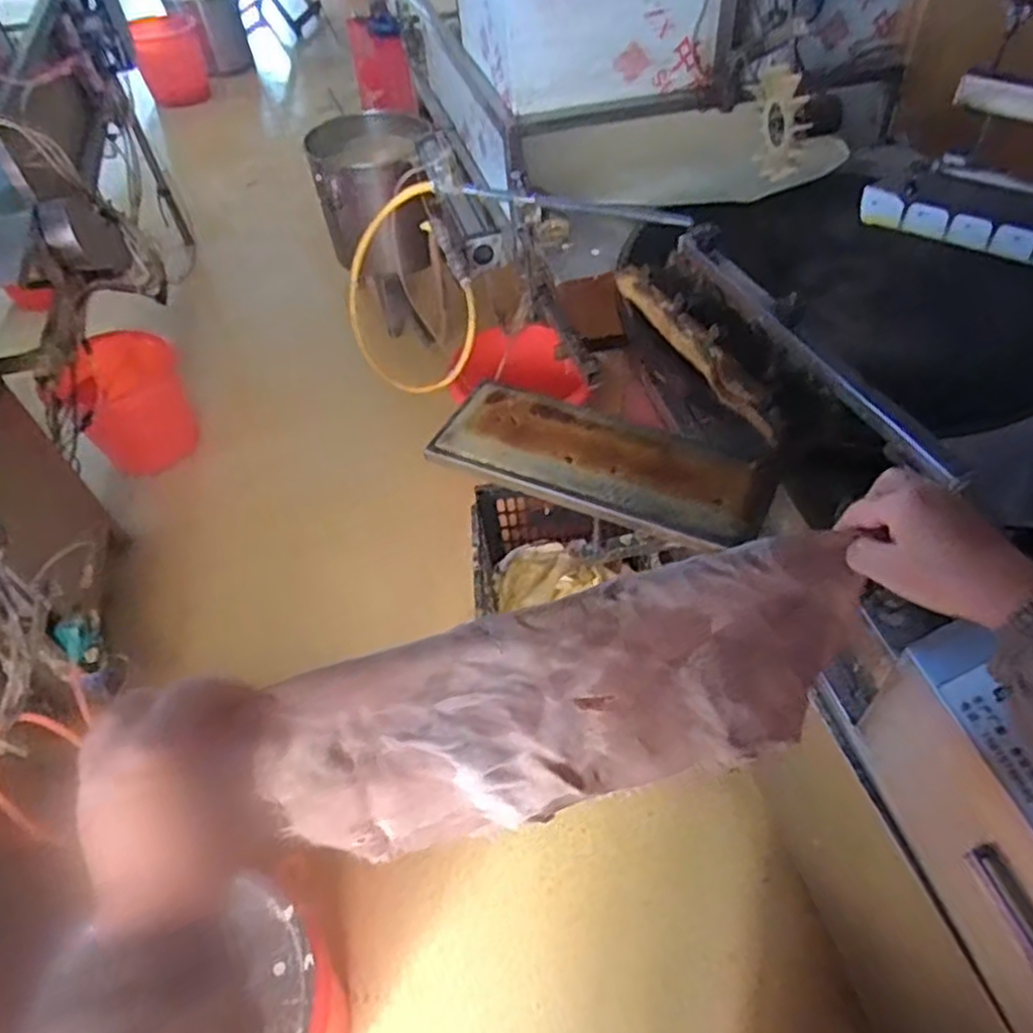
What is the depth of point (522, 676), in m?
0.50
